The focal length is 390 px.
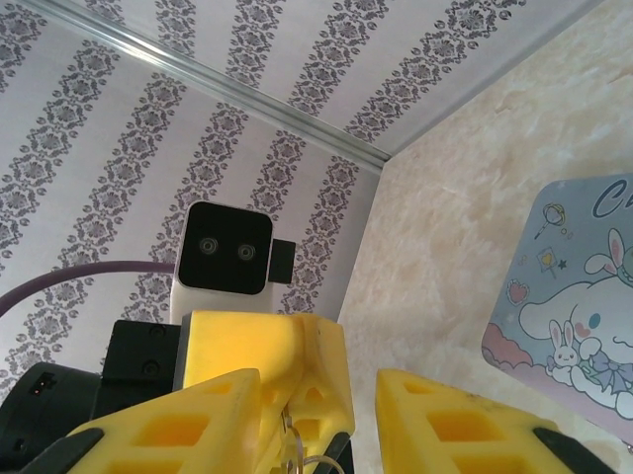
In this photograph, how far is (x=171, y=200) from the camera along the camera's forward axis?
747 mm

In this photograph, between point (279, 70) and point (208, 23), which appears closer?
point (208, 23)

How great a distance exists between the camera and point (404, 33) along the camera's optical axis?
0.558 metres

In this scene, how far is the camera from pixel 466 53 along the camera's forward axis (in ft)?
1.819

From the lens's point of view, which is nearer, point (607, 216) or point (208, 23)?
point (607, 216)

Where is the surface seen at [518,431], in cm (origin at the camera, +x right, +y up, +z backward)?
(3.3, -3.1, -6.3)

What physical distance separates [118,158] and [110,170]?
0.090 ft

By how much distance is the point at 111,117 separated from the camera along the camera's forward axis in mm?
736

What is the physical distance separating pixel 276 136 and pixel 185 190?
0.734 ft

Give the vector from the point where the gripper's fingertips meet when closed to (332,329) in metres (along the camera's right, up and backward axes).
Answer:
(0.004, 0.009, -0.022)

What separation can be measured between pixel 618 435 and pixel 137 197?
749 mm

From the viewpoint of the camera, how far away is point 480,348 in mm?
369

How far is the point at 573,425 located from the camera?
26.1cm

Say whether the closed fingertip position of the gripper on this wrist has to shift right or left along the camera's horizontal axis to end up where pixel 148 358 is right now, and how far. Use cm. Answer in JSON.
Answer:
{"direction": "left", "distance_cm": 6.7}

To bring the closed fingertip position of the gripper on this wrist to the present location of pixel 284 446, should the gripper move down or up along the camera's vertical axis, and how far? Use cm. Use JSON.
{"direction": "down", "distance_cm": 2.2}

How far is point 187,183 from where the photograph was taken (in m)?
0.762

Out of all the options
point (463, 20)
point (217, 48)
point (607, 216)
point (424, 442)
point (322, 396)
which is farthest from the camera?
point (217, 48)

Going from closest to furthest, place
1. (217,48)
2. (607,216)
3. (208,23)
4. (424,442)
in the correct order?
(424,442), (607,216), (208,23), (217,48)

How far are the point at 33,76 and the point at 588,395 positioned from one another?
3.005 ft

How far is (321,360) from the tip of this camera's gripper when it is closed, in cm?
0.8

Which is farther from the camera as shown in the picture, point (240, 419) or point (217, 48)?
point (217, 48)

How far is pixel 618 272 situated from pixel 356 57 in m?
0.549

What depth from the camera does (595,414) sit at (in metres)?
0.179

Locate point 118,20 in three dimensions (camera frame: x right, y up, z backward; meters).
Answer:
(-0.375, 0.418, -0.727)

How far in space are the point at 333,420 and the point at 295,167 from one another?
2.498ft

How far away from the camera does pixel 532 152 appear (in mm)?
404

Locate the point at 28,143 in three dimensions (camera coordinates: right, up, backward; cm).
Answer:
(-51.5, 17.4, -68.7)
